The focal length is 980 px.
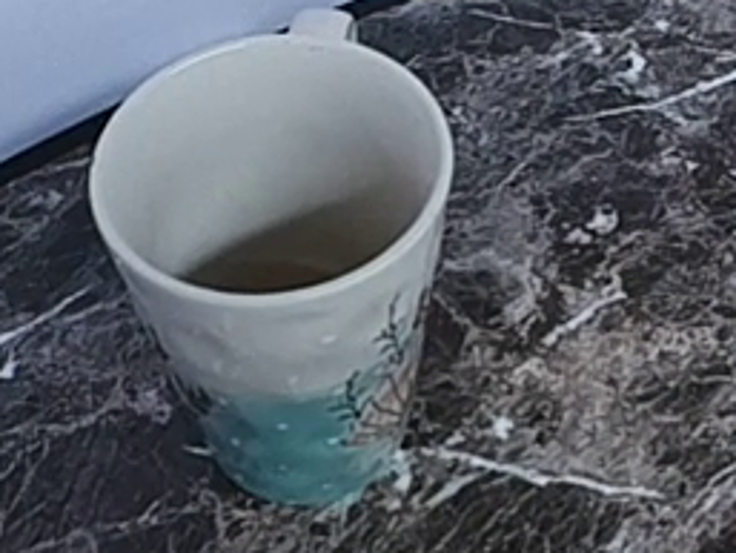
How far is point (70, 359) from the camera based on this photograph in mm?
375

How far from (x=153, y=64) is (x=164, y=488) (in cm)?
23.4

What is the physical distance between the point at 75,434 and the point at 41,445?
1.4 cm

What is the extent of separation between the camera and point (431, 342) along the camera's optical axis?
375 millimetres

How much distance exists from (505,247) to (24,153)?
242 mm

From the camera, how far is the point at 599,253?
0.40 m

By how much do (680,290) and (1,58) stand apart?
0.32 m

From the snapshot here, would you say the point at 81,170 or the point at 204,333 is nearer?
the point at 204,333

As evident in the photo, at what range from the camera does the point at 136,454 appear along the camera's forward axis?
350 millimetres

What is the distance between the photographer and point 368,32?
488 millimetres

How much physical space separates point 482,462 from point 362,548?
54mm

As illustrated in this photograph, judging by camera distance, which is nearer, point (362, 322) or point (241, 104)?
point (362, 322)

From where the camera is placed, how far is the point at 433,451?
13.68 inches

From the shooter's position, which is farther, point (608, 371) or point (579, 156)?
point (579, 156)

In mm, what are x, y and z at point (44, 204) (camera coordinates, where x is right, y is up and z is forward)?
(-144, 34, 425)

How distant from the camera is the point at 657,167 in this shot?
428mm

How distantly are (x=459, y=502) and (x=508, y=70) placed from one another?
0.23 metres

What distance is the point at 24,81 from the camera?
444mm

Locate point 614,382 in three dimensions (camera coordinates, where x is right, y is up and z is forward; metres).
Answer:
(0.093, -0.039, 0.362)

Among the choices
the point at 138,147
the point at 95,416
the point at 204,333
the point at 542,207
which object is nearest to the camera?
the point at 204,333

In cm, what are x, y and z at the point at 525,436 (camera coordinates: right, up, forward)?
(5.7, -5.8, 35.0)

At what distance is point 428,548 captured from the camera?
326 mm

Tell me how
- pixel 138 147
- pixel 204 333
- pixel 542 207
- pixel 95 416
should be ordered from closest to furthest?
1. pixel 204 333
2. pixel 138 147
3. pixel 95 416
4. pixel 542 207
